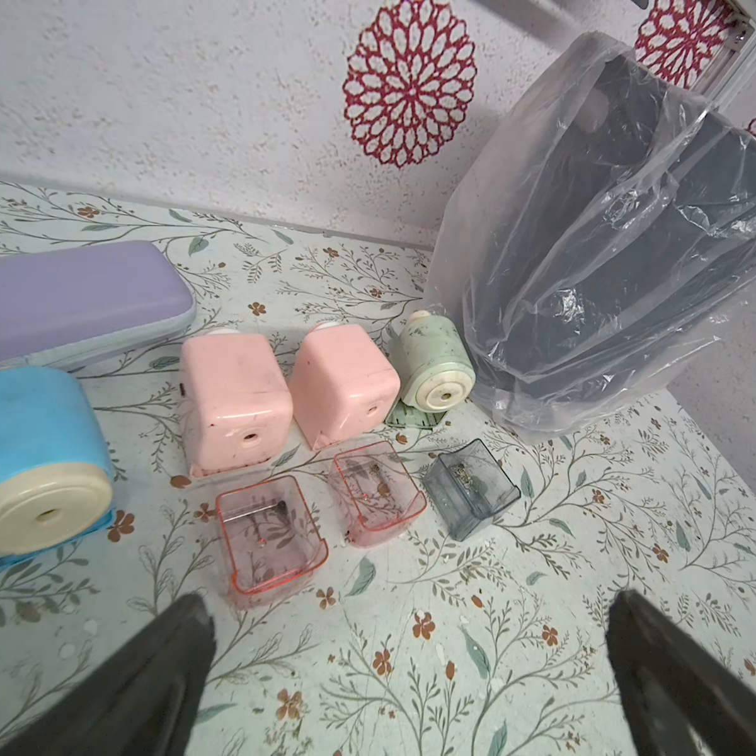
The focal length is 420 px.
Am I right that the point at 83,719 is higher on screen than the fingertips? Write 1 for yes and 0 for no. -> 0.
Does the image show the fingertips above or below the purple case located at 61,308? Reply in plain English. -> In the image, the fingertips are below the purple case located at 61,308.
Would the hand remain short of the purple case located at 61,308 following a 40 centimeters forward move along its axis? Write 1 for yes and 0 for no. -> 0
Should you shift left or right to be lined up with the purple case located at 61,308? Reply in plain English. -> To line up with the purple case located at 61,308, the gripper must shift left.
